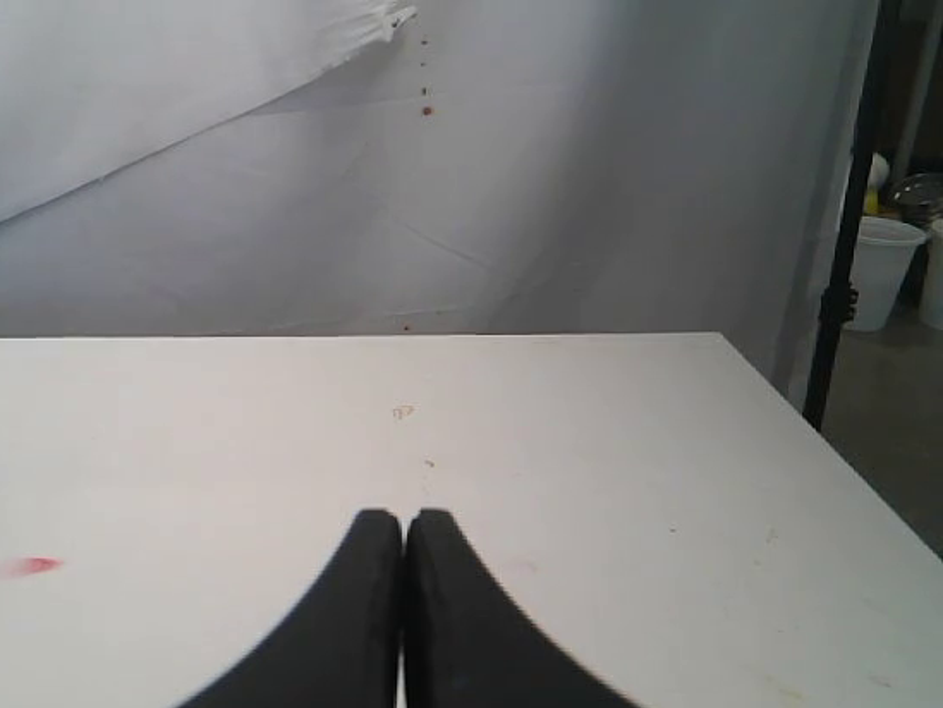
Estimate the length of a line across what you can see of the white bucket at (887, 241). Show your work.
Real size ≈ 36.3 cm
Edges: (873, 330), (895, 221)
Size in pixels = √((895 - 873)² + (330 - 221)²) = 111 px
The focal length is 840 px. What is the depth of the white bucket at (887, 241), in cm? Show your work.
Distance from the camera = focal length × real size / size in pixels = 840 × 36.3 / 111 = 274.7 cm
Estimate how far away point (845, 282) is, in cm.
94.8
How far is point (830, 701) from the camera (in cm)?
36.7
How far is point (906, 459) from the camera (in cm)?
198.4
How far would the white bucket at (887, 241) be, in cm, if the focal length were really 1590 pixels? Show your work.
Distance from the camera = focal length × real size / size in pixels = 1590 × 36.3 / 111 = 520.0 cm
